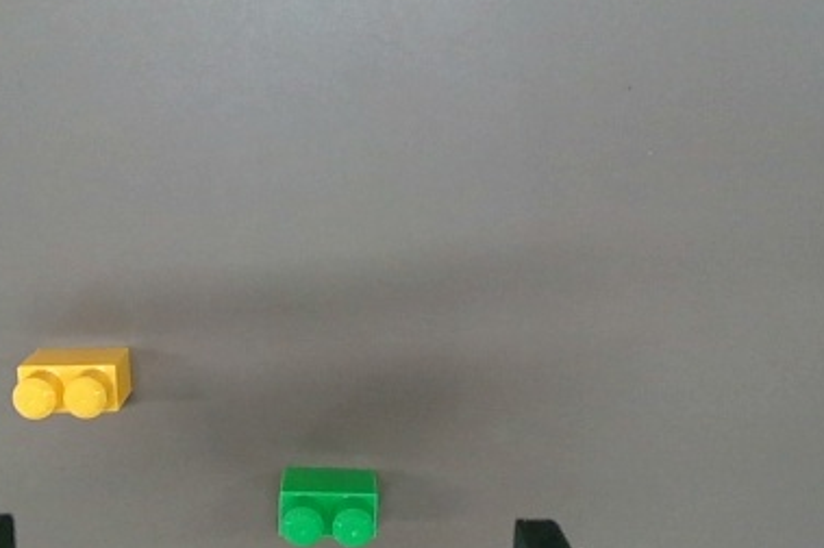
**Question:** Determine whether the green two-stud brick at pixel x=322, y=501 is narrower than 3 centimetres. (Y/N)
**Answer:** N

